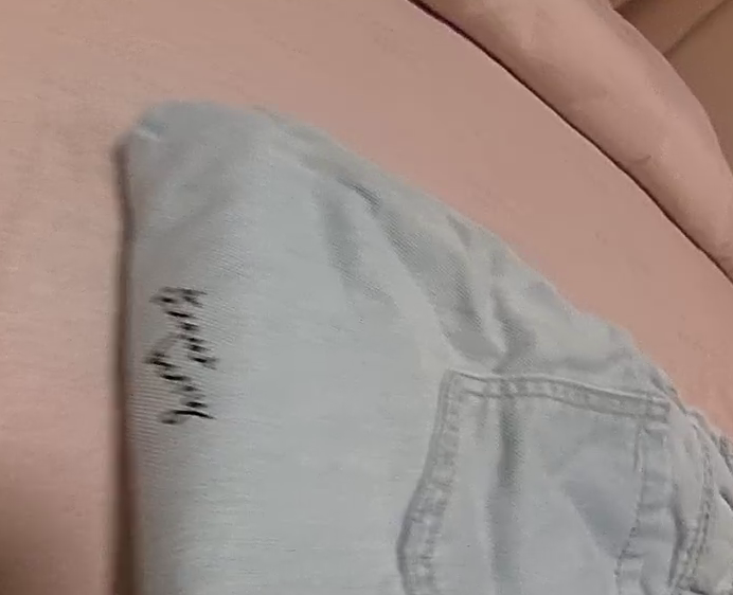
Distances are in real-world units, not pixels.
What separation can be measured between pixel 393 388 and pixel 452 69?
11.40 inches

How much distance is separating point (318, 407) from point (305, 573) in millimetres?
36

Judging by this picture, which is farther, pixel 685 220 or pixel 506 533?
pixel 685 220

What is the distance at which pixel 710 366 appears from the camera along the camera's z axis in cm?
47.4

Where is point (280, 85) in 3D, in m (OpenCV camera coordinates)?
(-0.030, -0.085, 0.249)

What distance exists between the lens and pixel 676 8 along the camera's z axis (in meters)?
1.223

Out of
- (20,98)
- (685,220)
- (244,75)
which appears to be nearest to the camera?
(20,98)

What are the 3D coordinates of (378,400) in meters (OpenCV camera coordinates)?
(0.003, 0.023, 0.149)

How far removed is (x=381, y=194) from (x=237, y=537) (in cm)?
11.1

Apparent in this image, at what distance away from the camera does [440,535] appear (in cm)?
14.1

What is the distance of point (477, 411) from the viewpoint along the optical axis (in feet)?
0.552

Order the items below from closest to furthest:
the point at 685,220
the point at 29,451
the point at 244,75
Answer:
the point at 29,451 → the point at 244,75 → the point at 685,220

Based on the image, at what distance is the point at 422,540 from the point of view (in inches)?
5.38

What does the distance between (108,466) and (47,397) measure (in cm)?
2.0

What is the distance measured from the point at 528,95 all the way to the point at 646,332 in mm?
198

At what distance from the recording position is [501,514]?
15.8 centimetres

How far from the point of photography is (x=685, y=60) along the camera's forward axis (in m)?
1.247

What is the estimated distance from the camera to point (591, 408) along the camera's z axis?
18.9cm

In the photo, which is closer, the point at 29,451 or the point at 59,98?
the point at 29,451

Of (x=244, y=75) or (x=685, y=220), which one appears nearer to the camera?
(x=244, y=75)

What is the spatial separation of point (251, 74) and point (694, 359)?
0.372m

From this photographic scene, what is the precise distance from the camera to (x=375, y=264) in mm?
173

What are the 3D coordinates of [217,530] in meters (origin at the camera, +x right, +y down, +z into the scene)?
(-0.026, 0.042, 0.109)
